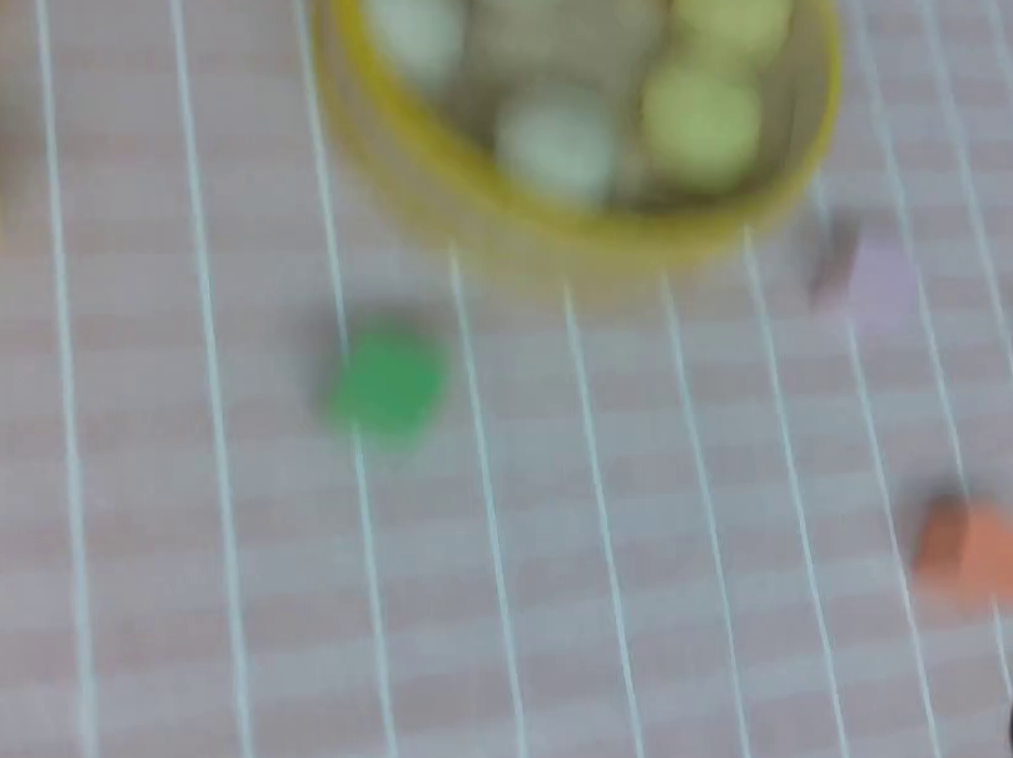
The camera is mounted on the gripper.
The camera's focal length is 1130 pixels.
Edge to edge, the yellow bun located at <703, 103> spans 5.1 centimetres.
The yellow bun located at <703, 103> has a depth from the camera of 48.6 centimetres.
